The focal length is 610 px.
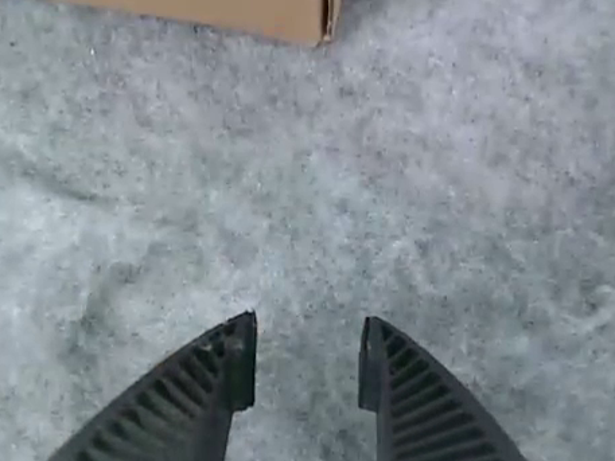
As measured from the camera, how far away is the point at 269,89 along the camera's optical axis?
15.6 cm

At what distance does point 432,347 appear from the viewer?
14.5 centimetres

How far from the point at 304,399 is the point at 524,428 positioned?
52mm

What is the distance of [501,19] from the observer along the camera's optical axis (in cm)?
15.7

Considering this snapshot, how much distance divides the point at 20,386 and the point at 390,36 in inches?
4.96

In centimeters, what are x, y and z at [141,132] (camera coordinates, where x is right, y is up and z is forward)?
(-4.2, 2.5, 15.6)

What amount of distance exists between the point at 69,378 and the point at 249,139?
73 millimetres

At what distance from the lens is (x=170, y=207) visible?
152mm

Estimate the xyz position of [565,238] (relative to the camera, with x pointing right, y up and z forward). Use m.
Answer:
(0.063, -0.002, 0.147)

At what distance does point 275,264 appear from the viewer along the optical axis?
0.15 m

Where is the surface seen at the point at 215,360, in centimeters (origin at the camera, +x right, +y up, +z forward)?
(-1.7, -2.4, 11.3)

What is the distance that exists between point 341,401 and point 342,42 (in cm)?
9.0

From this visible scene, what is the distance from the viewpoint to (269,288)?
0.15 m

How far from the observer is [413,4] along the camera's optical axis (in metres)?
0.16

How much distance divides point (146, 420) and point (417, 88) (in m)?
0.10

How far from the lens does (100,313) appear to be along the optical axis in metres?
0.15

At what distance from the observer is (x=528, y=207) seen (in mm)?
149

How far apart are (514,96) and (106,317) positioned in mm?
115
